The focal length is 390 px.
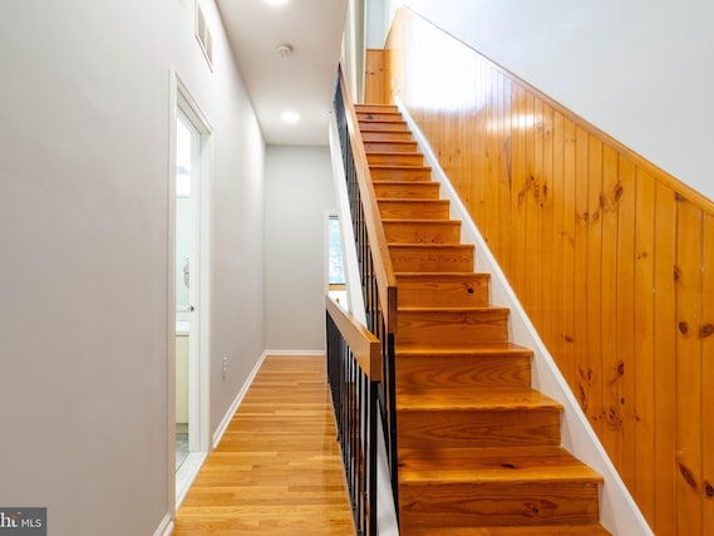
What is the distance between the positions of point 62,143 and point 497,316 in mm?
1988

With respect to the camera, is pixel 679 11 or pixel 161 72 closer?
pixel 679 11

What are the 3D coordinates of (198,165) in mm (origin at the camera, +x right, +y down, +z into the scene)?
(-1017, -663, 2493)

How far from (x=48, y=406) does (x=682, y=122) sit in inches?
73.7

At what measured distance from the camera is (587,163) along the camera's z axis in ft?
4.94

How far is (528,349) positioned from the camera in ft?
6.24

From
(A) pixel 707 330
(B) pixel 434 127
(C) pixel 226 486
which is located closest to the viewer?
(A) pixel 707 330

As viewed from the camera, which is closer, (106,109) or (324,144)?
(106,109)

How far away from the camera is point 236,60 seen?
3231mm

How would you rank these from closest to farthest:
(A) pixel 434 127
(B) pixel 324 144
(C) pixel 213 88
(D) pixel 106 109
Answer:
(D) pixel 106 109 < (C) pixel 213 88 < (A) pixel 434 127 < (B) pixel 324 144

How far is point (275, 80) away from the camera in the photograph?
11.8 ft

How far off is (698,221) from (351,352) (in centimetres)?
125

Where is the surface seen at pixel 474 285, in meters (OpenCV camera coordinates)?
(0.72, 0.11, 2.33)

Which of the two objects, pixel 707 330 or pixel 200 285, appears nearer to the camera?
pixel 707 330

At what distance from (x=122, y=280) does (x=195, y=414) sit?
1.47 m

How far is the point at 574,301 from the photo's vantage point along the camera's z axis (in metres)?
1.61

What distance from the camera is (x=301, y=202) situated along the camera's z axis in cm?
539

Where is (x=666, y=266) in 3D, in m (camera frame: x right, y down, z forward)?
(0.94, 0.00, 1.16)

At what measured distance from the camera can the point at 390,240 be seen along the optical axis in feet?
8.73

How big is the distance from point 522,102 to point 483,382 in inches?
56.3

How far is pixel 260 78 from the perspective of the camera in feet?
11.7

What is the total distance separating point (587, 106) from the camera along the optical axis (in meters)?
1.53

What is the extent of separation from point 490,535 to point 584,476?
0.41 meters
